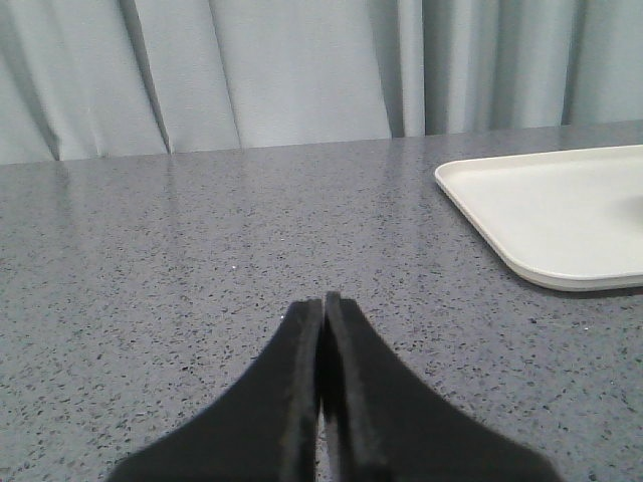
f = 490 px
(1) Can you tell me which is farther away, the surface at (409, 190) or the surface at (219, 152)?
Solution: surface at (219, 152)
(2) What is the Euclidean distance between the surface at (85, 22) and the surface at (350, 432) (mm)? Digits only.
Solution: 582
(3) i need the depth for the surface at (85, 22)
[mm] Digits only.
Solution: 533
(4) Is it more than 100 mm from the camera to the surface at (204, 452)? Return a boolean.
Solution: False
(5) Is the surface at (269, 439) nearer than 100 mm to the camera or not? Return a boolean.
Solution: True
(6) Tell me the distance from the camera to the surface at (27, 80). [mm] Digits only.
Solution: 570
(7) What is the depth value of the surface at (350, 432) (mm)? Digits only.
Solution: 70
